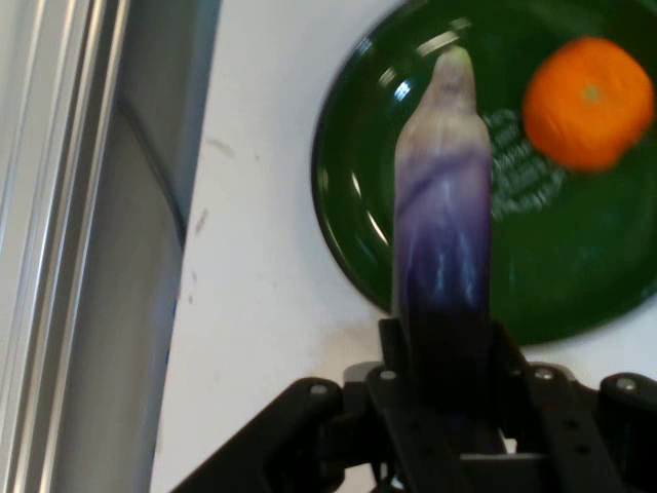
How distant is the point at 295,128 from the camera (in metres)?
0.422

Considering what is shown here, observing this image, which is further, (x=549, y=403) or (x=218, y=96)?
(x=218, y=96)

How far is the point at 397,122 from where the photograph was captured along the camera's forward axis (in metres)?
0.394

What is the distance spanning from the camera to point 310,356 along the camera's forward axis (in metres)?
0.401

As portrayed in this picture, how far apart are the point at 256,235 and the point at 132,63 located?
31.5 cm

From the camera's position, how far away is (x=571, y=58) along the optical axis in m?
0.323

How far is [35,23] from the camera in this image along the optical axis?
0.514 metres

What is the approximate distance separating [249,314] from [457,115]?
0.285m

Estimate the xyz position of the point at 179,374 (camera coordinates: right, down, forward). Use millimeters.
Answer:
(-103, 89, 429)

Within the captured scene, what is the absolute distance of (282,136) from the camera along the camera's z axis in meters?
0.424

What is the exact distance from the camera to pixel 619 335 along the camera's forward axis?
13.59 inches

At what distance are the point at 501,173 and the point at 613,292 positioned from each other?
9.1cm

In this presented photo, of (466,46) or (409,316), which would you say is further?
(466,46)

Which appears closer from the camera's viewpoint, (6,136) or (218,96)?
(218,96)

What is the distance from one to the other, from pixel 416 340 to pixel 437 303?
0.011 m

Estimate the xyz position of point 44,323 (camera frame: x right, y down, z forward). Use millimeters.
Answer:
(-221, 60, 487)

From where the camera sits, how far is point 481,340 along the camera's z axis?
0.517 ft

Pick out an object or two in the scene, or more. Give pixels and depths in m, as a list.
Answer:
- green plate (359, 227): 0.388 m
- eggplant (443, 248): 0.156 m
- orange (587, 101): 0.316 m
